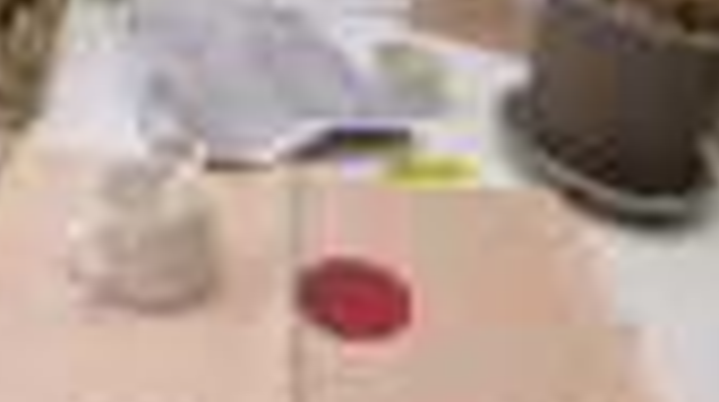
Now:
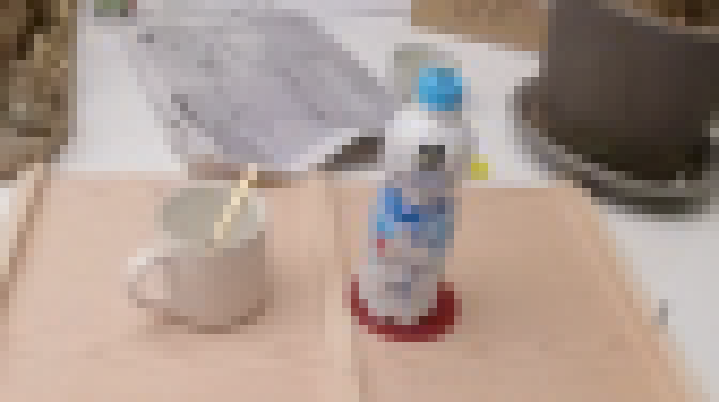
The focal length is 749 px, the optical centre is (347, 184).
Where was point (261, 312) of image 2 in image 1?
[201, 297]
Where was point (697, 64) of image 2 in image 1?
[691, 74]
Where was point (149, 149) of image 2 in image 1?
[117, 129]
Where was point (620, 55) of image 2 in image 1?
[607, 59]
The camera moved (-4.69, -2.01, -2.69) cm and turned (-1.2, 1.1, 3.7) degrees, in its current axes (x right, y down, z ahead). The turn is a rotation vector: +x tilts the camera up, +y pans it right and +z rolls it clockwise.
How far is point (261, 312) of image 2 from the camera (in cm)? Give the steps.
Same point in image 1: (201, 297)
Lens distortion: small
With the camera's turn undone = (201, 297) rotated by (1.2, -1.1, -3.7) degrees = (194, 291)
Parallax in x = 194 - 261 = -67 px
Pixels from centre = 194 - 347 = -153 px
Depth = (focal length * move right - pixels from centre * move ahead) / parallax = (749 * (-4.69) - (-153) * (-2.69)) / (-67) = (-3512.81 - 411.57) / (-67) = -3924.38 / (-67) = 58.6 cm
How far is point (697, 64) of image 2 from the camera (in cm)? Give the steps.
Same point in image 1: (691, 74)
Lens distortion: too large to triangulate
Depth ~ 69.4 cm
